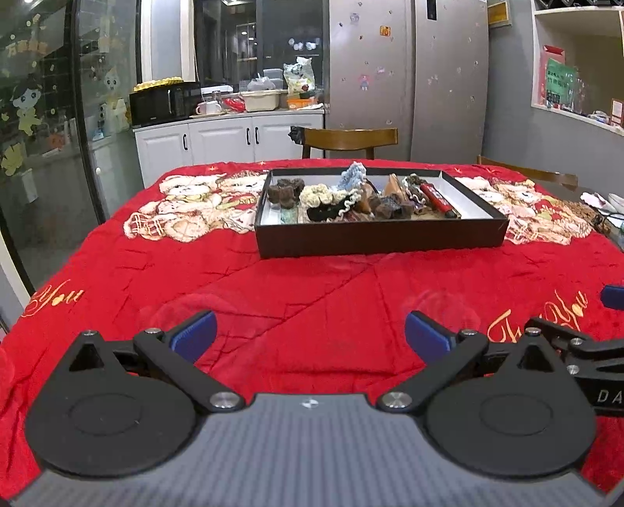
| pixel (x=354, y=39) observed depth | 46.4 in. |
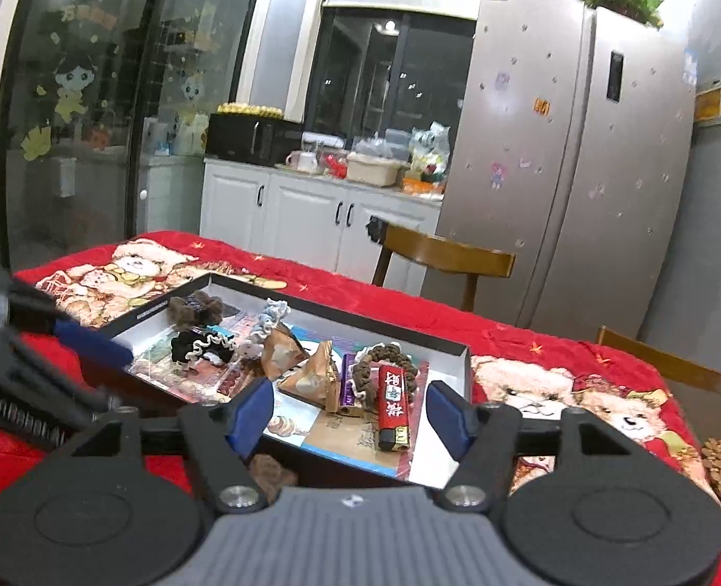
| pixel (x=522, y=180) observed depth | 48.7 in. |
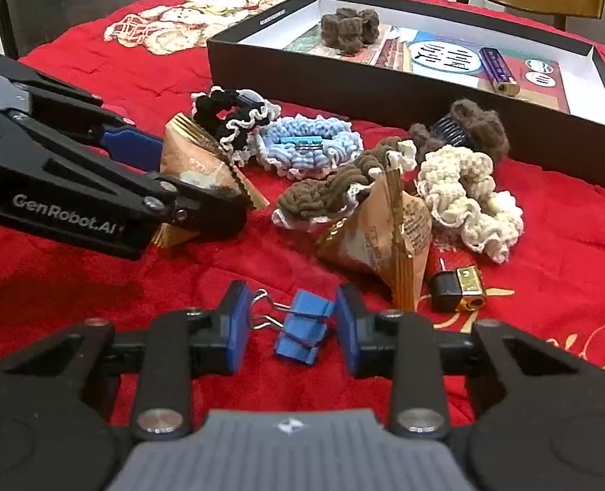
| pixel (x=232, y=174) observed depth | 7.8 in. |
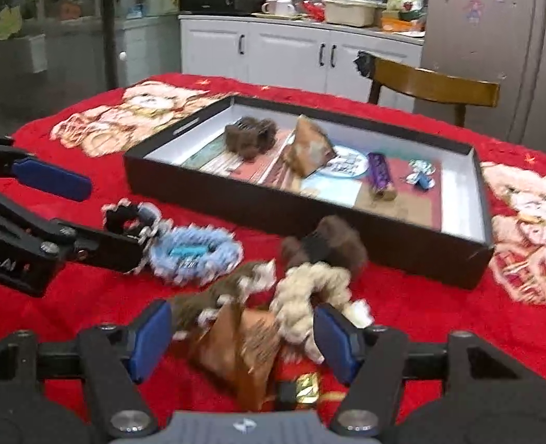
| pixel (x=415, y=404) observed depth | 7.2 in. |
